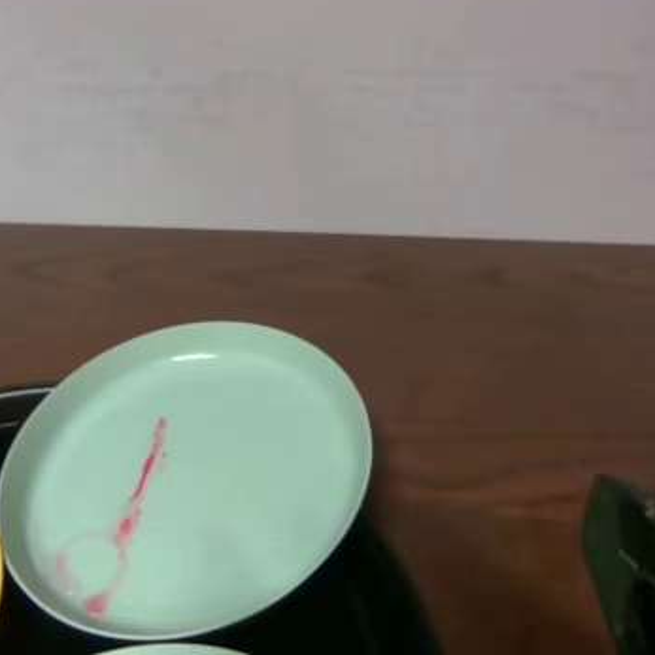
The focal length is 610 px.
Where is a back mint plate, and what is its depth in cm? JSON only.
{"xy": [184, 474], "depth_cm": 31.0}
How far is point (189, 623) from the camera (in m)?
0.25
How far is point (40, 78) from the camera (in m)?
0.58
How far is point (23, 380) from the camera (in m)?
0.42
